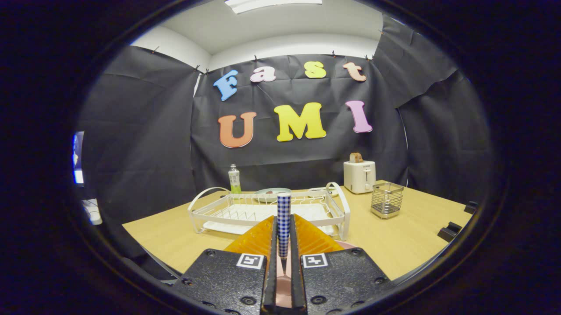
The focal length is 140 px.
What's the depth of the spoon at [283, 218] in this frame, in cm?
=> Somewhere near 11.7 cm.
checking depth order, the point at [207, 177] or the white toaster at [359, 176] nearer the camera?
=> The closer one is the white toaster at [359, 176].
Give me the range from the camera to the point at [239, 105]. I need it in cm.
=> I'd say 102.0 cm.
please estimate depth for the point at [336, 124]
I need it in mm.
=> It's about 948 mm away.
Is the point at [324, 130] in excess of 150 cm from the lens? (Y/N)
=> N.
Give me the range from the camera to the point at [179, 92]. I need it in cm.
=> It's 81.6 cm away.
